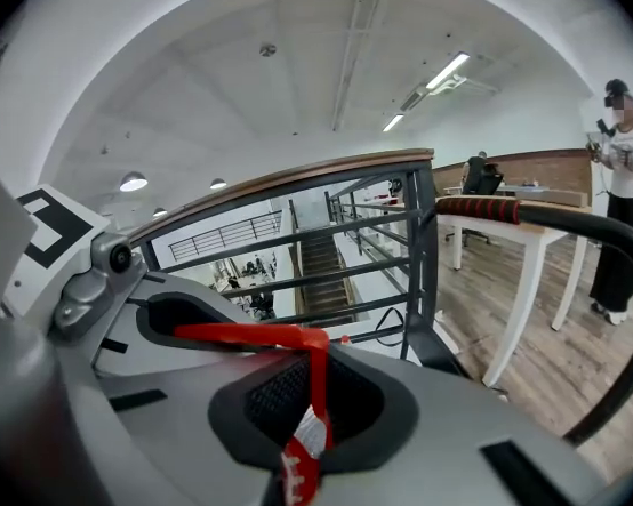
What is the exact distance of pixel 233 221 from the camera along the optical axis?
7.047 m

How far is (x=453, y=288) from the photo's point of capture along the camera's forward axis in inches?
51.63

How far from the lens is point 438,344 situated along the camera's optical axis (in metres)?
0.340

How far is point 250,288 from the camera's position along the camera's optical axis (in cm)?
70.6

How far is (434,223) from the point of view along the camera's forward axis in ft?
1.982

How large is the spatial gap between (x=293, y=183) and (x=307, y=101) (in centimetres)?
502.2

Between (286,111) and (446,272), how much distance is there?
5.533 meters

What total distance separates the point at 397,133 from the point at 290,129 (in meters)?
4.048

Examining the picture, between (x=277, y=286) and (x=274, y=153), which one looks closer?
(x=277, y=286)

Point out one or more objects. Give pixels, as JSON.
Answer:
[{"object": "handle", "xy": [317, 388]}]

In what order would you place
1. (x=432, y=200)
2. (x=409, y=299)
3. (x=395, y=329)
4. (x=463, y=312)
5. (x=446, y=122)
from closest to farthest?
1. (x=409, y=299)
2. (x=432, y=200)
3. (x=395, y=329)
4. (x=463, y=312)
5. (x=446, y=122)

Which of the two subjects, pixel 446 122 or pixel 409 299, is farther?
pixel 446 122

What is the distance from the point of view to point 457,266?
1.561 meters

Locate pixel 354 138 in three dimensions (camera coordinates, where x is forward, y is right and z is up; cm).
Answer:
(576.6, 143.1, 431.0)

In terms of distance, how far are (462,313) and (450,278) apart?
0.581 m

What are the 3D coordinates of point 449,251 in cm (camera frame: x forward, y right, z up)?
(203.0, 183.3, 3.1)

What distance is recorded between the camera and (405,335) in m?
0.530

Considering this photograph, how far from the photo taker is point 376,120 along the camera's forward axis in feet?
16.347
